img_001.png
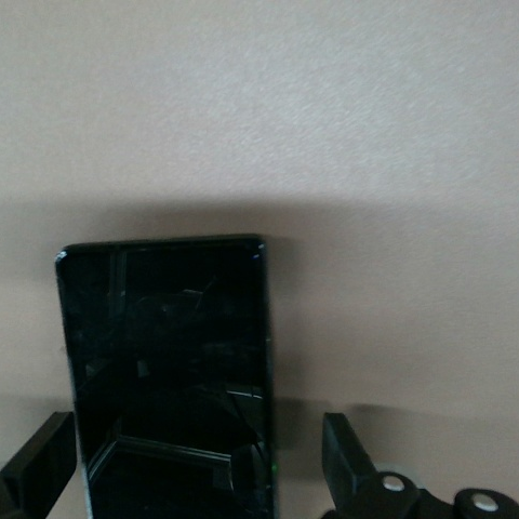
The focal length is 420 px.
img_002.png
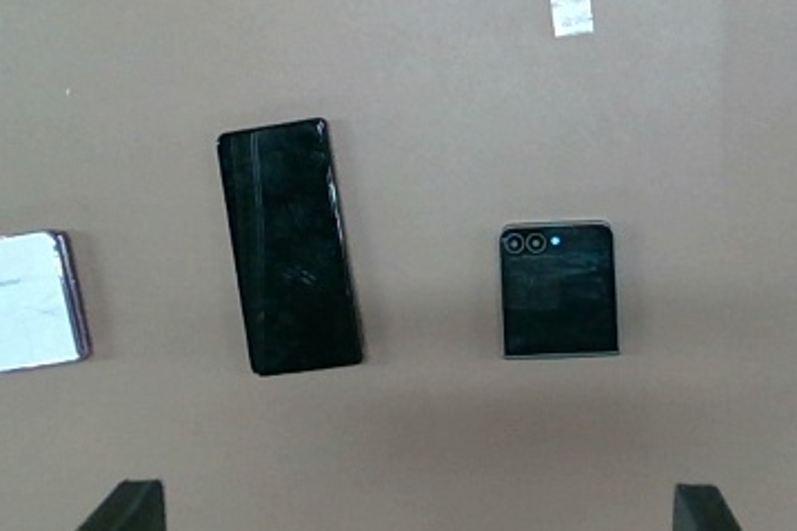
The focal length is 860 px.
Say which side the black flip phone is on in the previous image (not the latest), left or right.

left

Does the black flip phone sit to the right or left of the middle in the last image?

left

